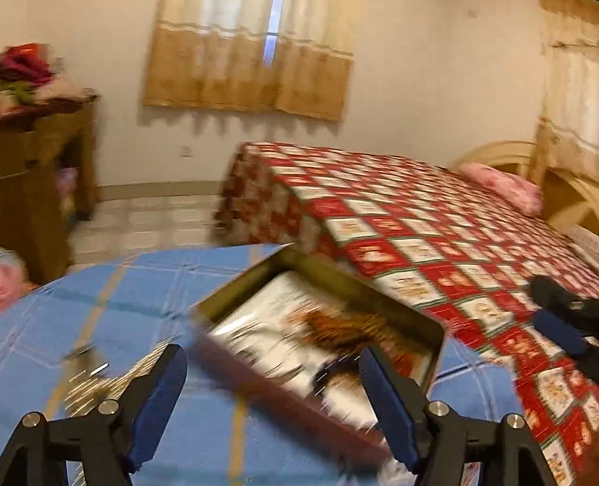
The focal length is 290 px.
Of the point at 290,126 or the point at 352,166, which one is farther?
the point at 290,126

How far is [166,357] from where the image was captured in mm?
92

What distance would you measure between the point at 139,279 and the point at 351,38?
2.341 m

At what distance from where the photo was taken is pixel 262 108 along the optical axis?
75.03 inches

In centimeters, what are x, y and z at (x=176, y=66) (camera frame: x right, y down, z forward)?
(-75.9, -118.5, 152.2)

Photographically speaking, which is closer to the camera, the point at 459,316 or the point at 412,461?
the point at 412,461

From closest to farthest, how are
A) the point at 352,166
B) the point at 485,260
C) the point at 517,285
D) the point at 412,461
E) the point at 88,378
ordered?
the point at 412,461, the point at 88,378, the point at 517,285, the point at 485,260, the point at 352,166

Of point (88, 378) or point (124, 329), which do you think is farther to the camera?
point (124, 329)

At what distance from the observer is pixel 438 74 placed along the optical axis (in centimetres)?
222.6

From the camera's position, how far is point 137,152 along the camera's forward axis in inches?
68.94

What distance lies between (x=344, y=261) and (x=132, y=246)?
4.176 ft

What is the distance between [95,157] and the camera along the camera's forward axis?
5.141 ft

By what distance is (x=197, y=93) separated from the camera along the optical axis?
1679mm

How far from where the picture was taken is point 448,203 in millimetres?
992

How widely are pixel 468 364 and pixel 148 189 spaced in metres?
2.161

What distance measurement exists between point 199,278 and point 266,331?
10.8 cm

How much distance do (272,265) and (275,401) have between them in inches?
6.38

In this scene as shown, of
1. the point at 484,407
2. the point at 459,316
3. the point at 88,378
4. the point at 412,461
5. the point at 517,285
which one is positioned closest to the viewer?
the point at 412,461

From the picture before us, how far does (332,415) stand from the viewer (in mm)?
173

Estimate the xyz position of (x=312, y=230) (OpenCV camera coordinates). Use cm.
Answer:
(2.9, -2.9, 65.6)

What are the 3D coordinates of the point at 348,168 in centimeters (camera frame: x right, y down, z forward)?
(19.0, -28.7, 108.5)

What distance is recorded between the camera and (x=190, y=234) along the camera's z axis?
1.580 m

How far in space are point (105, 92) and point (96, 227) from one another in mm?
930
